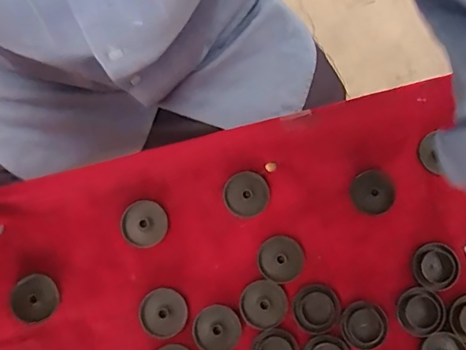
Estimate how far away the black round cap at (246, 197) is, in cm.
34.5
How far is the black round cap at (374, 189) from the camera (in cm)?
34.6
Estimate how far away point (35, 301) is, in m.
0.328
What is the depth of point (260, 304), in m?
0.328
